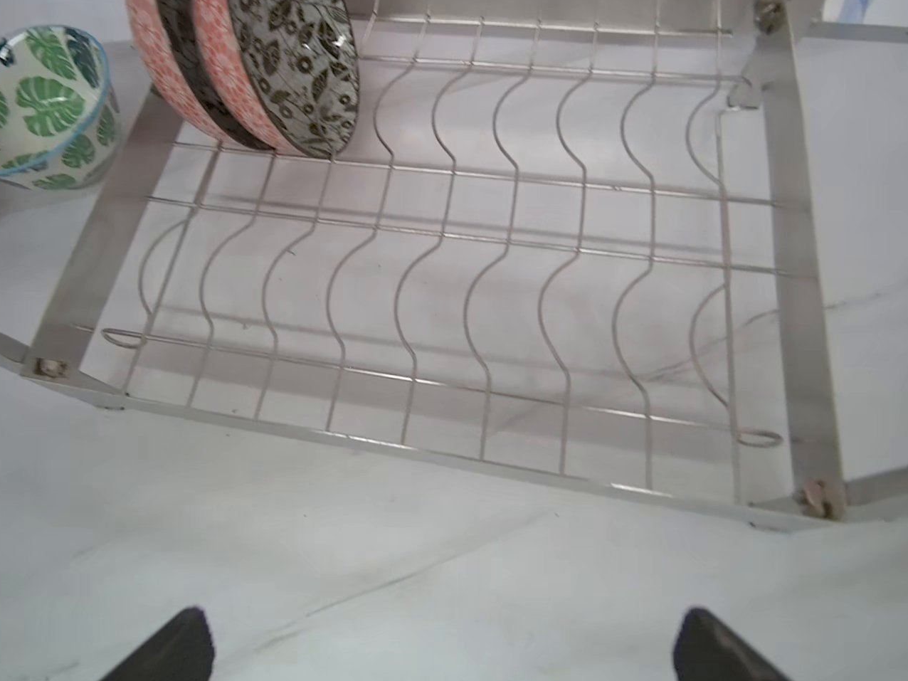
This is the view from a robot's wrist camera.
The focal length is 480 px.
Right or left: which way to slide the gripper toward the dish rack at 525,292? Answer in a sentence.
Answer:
Measured against the claw, the dish rack at 525,292 lies right.
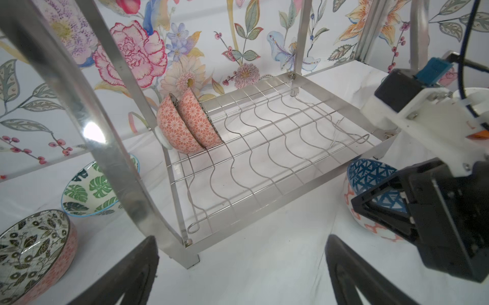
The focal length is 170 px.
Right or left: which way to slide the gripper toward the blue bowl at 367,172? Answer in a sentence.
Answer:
Measured against the claw, the blue bowl at 367,172 lies right.
